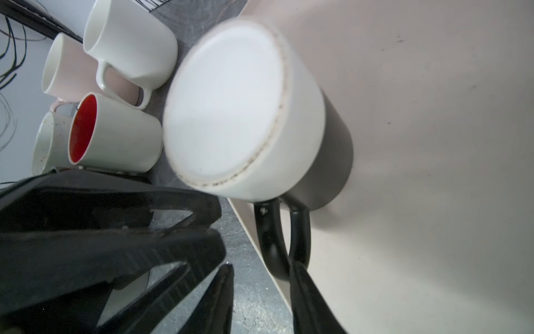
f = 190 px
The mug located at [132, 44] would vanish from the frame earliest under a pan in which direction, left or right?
right

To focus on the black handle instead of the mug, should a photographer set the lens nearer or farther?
nearer

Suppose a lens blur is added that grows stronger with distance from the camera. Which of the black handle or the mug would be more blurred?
the mug

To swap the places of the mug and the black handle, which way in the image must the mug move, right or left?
right

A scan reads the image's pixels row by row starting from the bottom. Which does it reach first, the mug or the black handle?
the black handle

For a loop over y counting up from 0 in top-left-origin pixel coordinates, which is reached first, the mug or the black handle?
the mug

